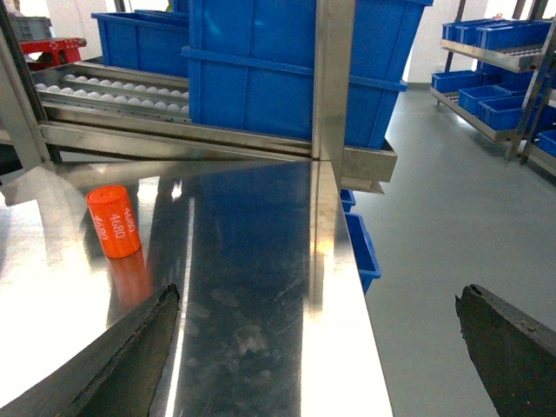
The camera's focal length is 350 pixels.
Query: I want to know how far the capacitor near (x=114, y=221) is from the camera.
1: 92.0 cm
2: 42.1 cm
Result: 2: 42.1 cm
Query: Identify whichever of point (x=69, y=282) and point (x=288, y=145) lies farther from the camera.
1: point (x=288, y=145)
2: point (x=69, y=282)
Result: 1: point (x=288, y=145)
Query: Which one is closer to the lens, point (x=70, y=333) or point (x=25, y=104), in this image?
1: point (x=25, y=104)
2: point (x=70, y=333)
Result: 2: point (x=70, y=333)
Query: Depth to point (x=23, y=328), please.
1: 114.9 cm
2: 35.1 cm
3: 63.5 cm
Result: 2: 35.1 cm
Query: So how far away from us is point (x=377, y=82) in this picture?
1: 121.8 cm
2: 204.0 cm
3: 72.7 cm
4: 43.4 cm
Result: 3: 72.7 cm
